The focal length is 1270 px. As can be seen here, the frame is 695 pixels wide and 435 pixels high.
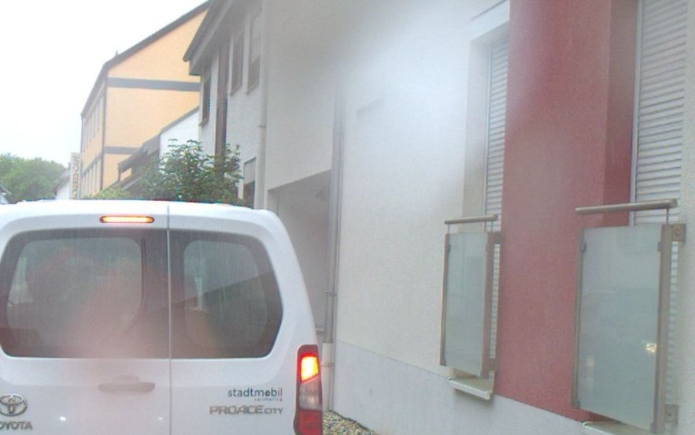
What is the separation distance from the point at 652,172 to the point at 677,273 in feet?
3.54

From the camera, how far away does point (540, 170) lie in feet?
26.7

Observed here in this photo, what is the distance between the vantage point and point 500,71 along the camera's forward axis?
376 inches

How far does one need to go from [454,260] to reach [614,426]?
2.86 meters

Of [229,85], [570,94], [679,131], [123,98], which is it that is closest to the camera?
[679,131]

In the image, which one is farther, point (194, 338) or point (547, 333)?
point (547, 333)

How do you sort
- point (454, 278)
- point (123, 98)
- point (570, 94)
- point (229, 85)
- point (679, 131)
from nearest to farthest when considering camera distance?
point (679, 131)
point (570, 94)
point (454, 278)
point (229, 85)
point (123, 98)

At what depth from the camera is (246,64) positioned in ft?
75.7

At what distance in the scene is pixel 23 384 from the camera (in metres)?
5.26

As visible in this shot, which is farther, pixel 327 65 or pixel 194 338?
pixel 327 65

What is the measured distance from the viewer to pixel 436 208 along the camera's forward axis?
10480 millimetres

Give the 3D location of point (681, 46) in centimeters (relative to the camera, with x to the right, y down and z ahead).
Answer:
(169, -83, 675)

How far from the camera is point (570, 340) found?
24.9ft

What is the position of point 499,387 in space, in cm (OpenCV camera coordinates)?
(103, 110, 880)

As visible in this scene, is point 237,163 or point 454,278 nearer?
point 454,278

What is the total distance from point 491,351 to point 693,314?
2.59 m

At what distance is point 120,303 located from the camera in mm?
5403

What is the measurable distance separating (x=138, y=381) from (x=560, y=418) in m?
3.18

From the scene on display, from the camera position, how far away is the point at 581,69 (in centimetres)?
764

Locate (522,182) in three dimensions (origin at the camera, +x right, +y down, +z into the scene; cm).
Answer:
(113, -22, 850)

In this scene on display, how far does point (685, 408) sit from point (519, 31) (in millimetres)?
3332

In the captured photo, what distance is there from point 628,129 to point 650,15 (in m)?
0.59

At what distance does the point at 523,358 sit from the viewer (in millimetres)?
8360
